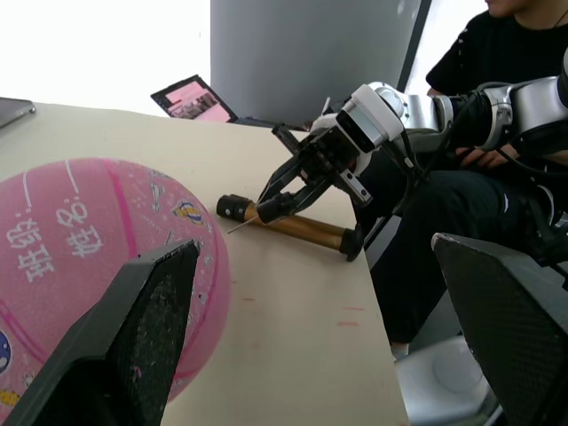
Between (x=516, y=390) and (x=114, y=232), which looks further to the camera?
(x=114, y=232)

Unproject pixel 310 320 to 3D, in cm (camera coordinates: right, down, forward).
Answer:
(2.4, 10.3, 33.9)

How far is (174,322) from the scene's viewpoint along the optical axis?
83 mm

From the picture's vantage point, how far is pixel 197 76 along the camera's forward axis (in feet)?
4.07

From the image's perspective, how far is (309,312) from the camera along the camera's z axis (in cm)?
34.7

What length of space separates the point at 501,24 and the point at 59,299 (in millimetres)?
1154

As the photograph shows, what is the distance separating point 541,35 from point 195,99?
0.99 m

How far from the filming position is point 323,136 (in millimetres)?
351

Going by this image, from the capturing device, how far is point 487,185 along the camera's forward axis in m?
0.86

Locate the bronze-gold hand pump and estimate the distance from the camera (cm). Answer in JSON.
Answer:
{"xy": [298, 229], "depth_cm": 42.3}

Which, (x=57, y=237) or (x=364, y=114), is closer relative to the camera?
(x=57, y=237)

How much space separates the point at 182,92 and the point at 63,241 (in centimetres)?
107.3

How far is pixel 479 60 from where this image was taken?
93.9 cm

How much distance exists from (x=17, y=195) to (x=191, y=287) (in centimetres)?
12.1

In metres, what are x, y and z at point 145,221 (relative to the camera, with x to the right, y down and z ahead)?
(-0.069, 0.003, 0.171)

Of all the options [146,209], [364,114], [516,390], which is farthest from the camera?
[364,114]

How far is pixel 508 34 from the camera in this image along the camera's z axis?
2.988 feet

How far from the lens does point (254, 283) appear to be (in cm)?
36.8
